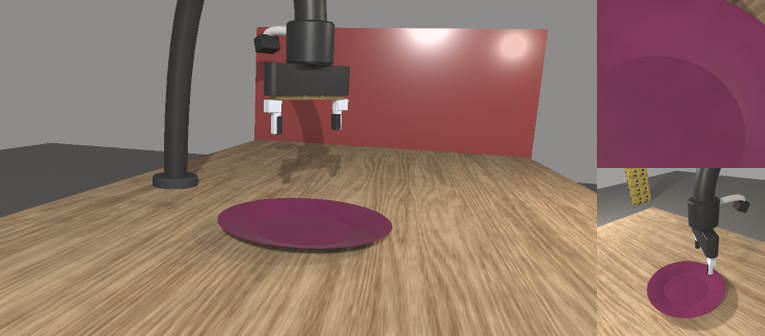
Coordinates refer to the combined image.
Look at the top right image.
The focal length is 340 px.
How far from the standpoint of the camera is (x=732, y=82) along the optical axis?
0.872ft

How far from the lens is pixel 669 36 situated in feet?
0.824

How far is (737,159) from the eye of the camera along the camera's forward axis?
0.289 m

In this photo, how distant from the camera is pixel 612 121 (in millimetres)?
279

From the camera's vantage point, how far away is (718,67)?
0.262m

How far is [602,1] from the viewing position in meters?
0.234

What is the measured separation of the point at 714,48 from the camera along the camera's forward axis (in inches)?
9.97

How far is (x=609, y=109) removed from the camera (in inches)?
10.87

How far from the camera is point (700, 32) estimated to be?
24.8 centimetres

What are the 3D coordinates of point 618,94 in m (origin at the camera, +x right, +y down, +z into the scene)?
(-0.050, 0.008, 0.272)
